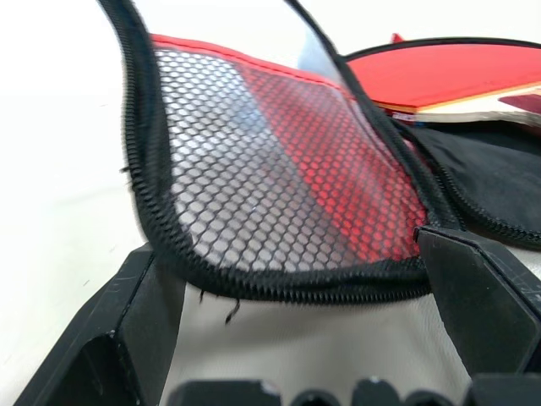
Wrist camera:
1. how far behind point [242, 285], depth-wise, is point [394, 222]?
Roughly 1.5 in farther from the camera.
2. Distance from camera to point [261, 194] minus distance to point [521, 315]: what is it?
Estimated 1.7 in.
3. Give me the range from the camera to point [439, 255].
Close to 3.6 in.
